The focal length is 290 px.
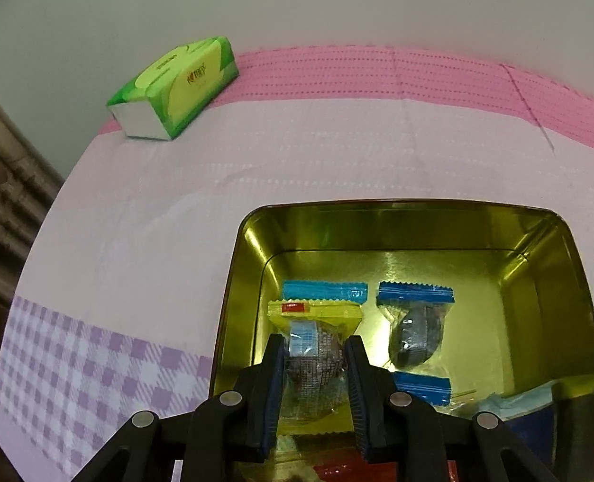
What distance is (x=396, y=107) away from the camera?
0.24 metres

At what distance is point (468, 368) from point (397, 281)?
2.52 inches

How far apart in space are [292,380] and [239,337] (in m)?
0.03

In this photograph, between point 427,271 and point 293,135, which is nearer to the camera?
point 427,271

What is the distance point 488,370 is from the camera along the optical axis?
12.0 cm

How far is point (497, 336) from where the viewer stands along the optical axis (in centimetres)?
12.8

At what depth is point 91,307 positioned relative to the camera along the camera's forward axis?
18.5 centimetres

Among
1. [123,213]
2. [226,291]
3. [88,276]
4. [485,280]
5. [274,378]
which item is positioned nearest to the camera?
[274,378]

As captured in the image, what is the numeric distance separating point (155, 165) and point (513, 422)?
1.073 ft

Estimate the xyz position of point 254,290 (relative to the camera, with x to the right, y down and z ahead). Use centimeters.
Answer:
(-2.1, 2.5, 14.3)

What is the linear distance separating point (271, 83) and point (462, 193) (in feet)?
0.76

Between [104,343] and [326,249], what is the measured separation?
169 mm

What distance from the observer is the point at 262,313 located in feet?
0.49

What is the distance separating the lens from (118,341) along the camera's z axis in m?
0.17

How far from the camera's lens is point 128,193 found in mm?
242

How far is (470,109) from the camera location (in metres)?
0.23

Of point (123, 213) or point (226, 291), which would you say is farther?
point (123, 213)

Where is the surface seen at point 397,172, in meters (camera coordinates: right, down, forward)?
(0.072, -0.050, 0.198)

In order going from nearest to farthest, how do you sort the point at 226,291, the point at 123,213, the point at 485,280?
1. the point at 226,291
2. the point at 485,280
3. the point at 123,213

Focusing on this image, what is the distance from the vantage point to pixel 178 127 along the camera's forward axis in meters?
0.27

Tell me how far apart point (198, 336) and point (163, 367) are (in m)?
0.03

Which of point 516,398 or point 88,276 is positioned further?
point 88,276

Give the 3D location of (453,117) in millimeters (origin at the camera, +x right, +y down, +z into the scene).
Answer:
(140, -116, 223)
